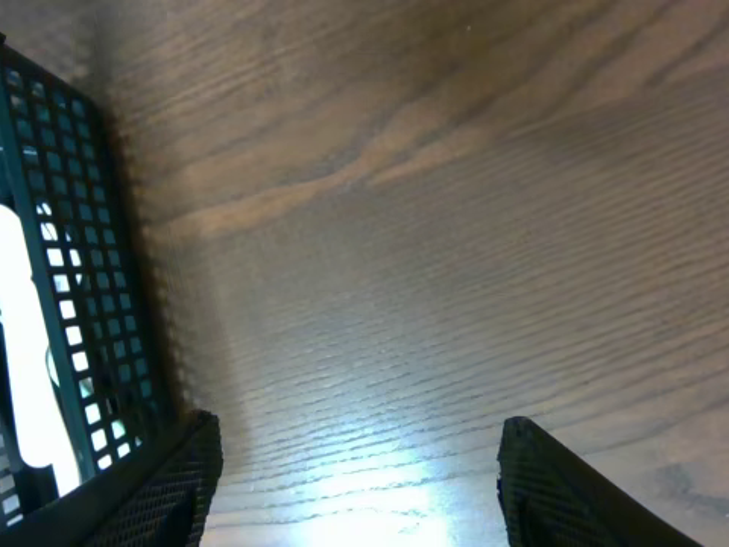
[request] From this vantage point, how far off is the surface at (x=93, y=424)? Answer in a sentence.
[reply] The surface at (x=93, y=424) has a depth from the camera of 216 mm.
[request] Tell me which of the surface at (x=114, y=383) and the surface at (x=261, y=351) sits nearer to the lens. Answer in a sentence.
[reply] In the comparison between the surface at (x=114, y=383) and the surface at (x=261, y=351), the closer to the camera is the surface at (x=114, y=383).
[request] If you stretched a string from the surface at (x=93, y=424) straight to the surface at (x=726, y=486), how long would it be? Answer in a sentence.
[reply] Measured in 3D, the distance from the surface at (x=93, y=424) to the surface at (x=726, y=486) is 300 mm.
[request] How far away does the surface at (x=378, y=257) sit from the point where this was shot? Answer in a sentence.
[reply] Looking through the camera, the surface at (x=378, y=257) is about 266 mm away.
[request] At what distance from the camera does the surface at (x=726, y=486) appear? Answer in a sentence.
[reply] The surface at (x=726, y=486) sits 241 mm from the camera.
